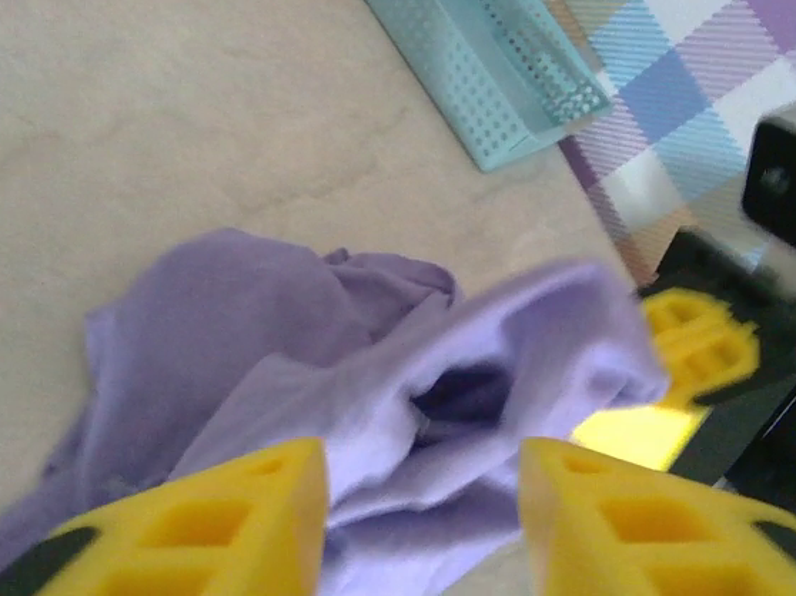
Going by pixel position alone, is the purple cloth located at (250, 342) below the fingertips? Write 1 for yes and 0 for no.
0.
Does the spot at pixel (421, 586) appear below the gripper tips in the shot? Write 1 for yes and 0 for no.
1.
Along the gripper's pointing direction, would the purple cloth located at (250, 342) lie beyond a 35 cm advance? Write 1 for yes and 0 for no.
0
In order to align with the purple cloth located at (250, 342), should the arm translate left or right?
Easy: left.
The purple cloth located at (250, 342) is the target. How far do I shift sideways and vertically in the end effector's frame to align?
Move 10.4 cm to the left and 12.7 cm down.
